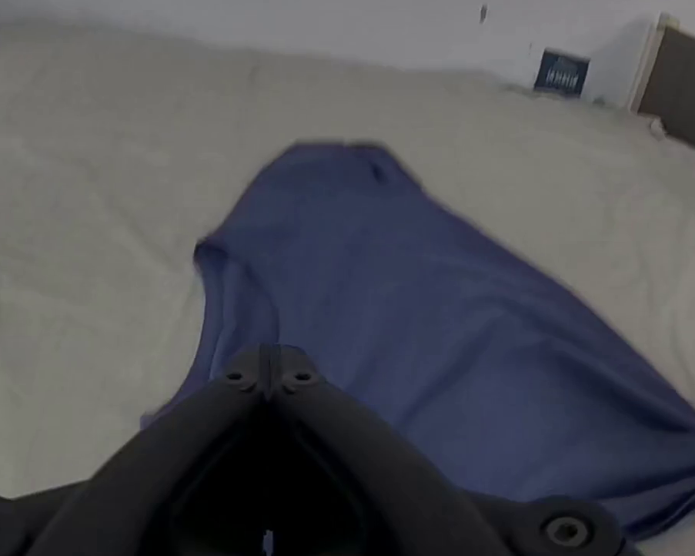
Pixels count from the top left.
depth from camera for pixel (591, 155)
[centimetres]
77.7
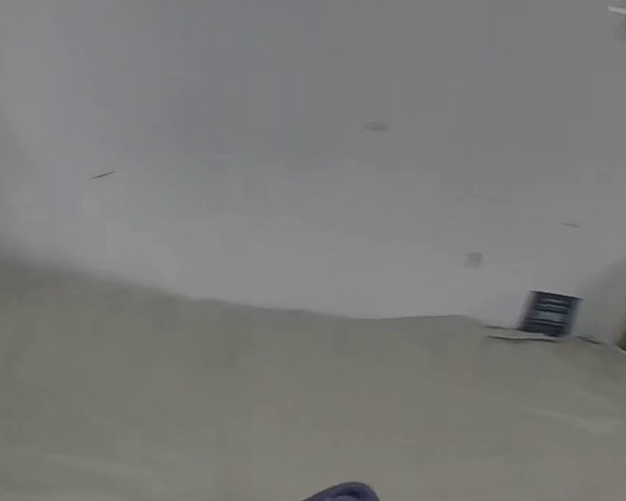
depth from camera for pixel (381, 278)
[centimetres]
116.1
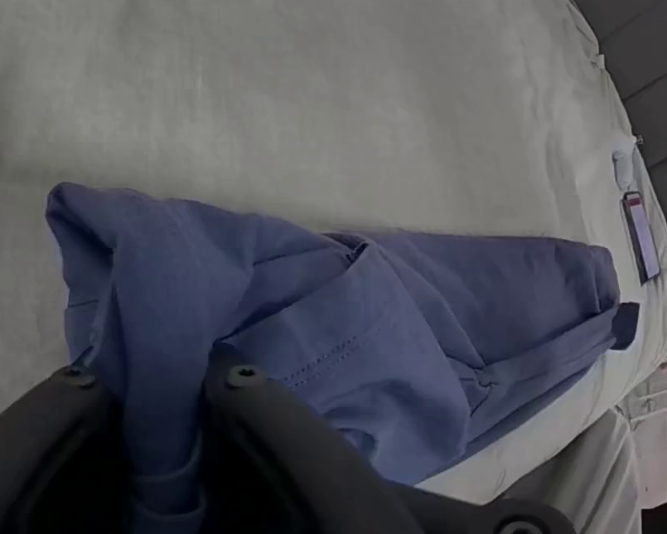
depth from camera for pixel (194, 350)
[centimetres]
9.9
